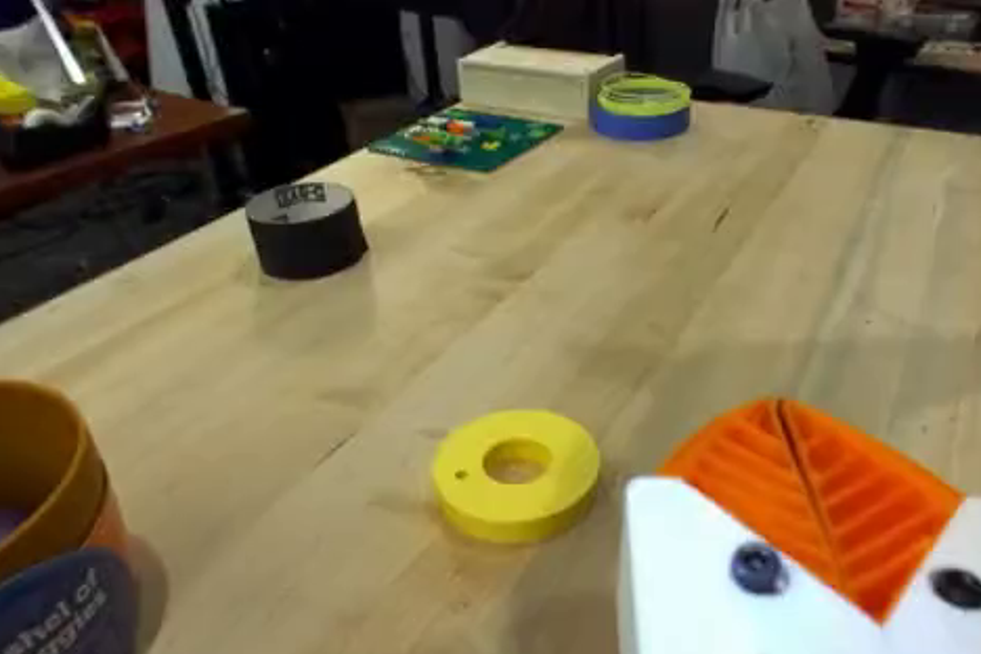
object width the black tape roll @ (307, 229) (centimetres) = 8.0
